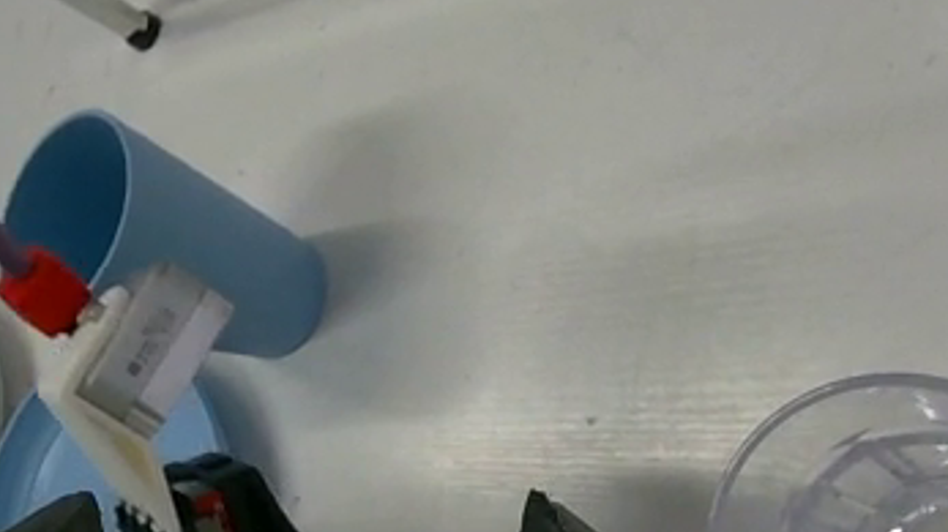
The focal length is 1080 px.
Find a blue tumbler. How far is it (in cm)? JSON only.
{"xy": [77, 181], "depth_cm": 45.9}
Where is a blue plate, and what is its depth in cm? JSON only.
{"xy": [39, 465], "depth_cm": 60.4}
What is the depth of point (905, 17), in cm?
35.7
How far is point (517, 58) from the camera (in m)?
0.46
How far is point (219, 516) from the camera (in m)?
0.28
